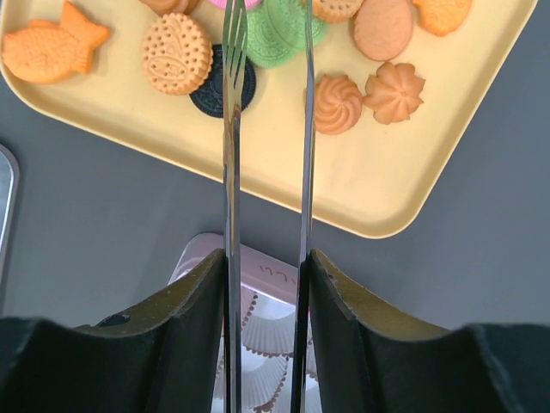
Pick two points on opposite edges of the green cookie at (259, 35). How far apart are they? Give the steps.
Real size ≈ 3.6 cm
Endpoints: (246, 16), (279, 64)
Size in pixels = √((279 - 246)² + (64 - 16)²) = 58 px
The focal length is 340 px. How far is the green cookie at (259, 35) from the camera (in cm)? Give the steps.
Depth = focal length · real size / size in pixels = 340 · 3.6 / 58 = 21.1 cm
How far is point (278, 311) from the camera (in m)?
0.289
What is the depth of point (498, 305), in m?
0.317
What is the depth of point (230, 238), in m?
0.251
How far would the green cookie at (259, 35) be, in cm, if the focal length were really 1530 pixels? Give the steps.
Depth = focal length · real size / size in pixels = 1530 · 3.6 / 58 = 95.0 cm
